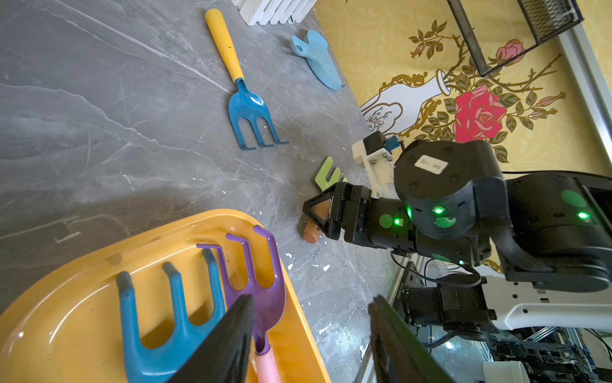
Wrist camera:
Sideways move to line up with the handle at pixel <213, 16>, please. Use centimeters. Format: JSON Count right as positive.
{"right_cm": -13.7}
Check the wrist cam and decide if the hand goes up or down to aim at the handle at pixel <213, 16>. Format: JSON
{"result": "up"}
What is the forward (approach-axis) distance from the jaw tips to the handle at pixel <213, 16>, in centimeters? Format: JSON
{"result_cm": 31.9}
